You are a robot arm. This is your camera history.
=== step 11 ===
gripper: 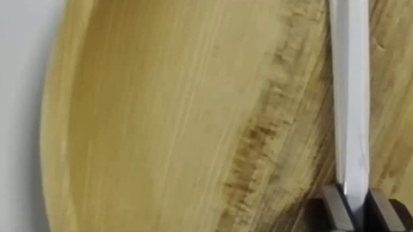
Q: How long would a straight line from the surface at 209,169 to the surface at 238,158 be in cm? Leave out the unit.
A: 1.1
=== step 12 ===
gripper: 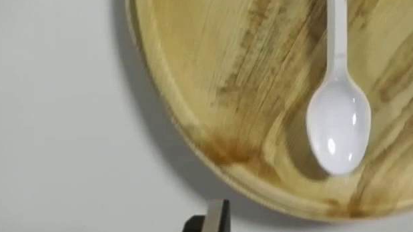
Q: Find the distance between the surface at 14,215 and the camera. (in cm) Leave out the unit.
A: 31.2
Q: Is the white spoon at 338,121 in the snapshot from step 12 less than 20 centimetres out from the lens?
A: no
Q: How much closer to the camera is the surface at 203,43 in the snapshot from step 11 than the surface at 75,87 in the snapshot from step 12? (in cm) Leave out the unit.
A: 12.0
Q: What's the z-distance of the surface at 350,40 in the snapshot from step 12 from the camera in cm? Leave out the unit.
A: 27.7
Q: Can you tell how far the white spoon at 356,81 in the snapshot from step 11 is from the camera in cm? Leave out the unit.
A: 16.2
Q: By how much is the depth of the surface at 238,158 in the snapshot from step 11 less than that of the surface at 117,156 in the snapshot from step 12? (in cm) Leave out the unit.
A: 13.0
